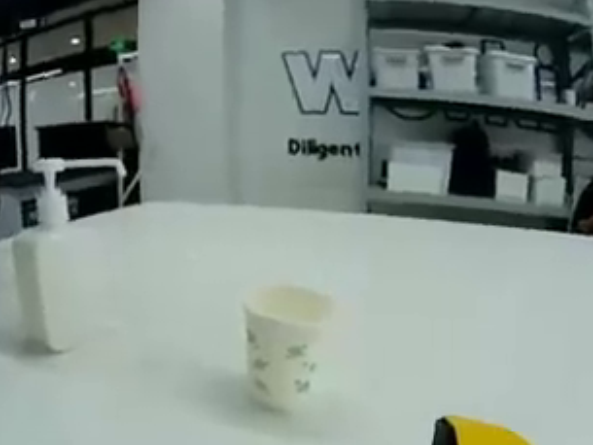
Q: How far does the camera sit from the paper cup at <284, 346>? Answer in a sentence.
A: Along the camera's viewing axis, the paper cup at <284, 346> is 283 mm out.
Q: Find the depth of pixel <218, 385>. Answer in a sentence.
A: The distance from the camera to pixel <218, 385> is 322 mm.
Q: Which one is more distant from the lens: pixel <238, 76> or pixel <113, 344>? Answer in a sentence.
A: Of pixel <238, 76> and pixel <113, 344>, the one sitting further away is pixel <238, 76>.
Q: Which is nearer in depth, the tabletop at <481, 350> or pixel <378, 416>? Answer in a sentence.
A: Between the tabletop at <481, 350> and pixel <378, 416>, the one closer to the camera is pixel <378, 416>.
